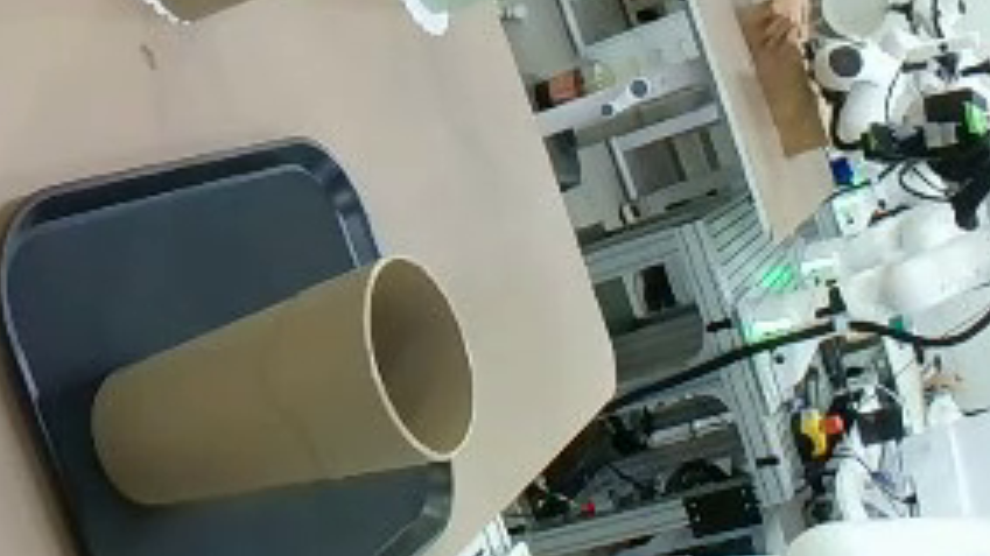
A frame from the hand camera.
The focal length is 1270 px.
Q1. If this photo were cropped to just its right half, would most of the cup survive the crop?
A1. no

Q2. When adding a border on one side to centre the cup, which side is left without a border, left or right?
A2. right

